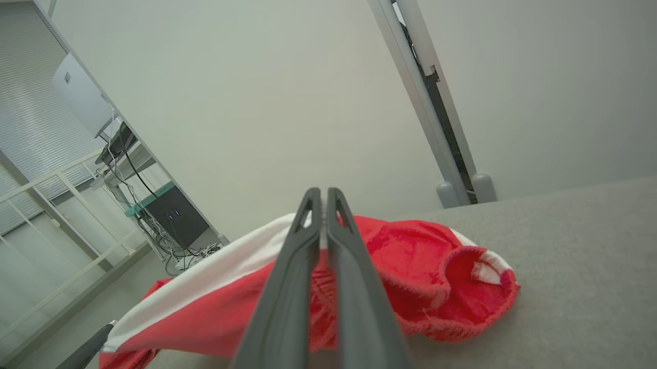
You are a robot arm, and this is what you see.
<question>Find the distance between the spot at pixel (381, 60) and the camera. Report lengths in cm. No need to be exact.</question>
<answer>52 cm</answer>
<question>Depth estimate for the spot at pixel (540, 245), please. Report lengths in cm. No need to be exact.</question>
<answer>22 cm</answer>
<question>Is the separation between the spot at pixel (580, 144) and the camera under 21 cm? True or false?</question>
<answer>false</answer>
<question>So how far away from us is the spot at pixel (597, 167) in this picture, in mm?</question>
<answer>462 mm</answer>
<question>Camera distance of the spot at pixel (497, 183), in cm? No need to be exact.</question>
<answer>56 cm</answer>
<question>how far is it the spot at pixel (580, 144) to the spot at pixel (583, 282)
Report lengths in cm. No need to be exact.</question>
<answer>43 cm</answer>
